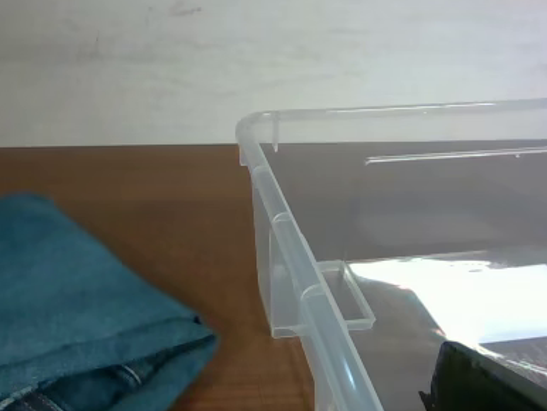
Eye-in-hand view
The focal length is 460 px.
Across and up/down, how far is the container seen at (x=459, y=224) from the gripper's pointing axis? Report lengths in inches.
8.1 in to the right and 4.3 in down
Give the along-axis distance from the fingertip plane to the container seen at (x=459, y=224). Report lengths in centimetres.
about 26.6 cm
